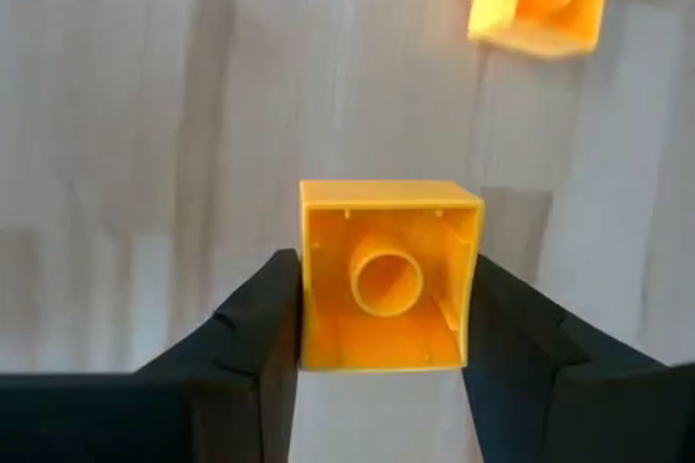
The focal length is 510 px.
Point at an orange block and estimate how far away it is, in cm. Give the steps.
Location: (388, 231)
Edge pixels: (303, 276), (471, 276)
Apparent size = 471 - 303 = 168 px
Real size ≈ 3.0 cm
Depth = focal length * real size / apparent size = 510 * 3.0 / 168 = 9.1 cm
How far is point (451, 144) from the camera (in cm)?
15.7
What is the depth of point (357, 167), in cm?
14.7
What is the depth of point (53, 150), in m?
0.119
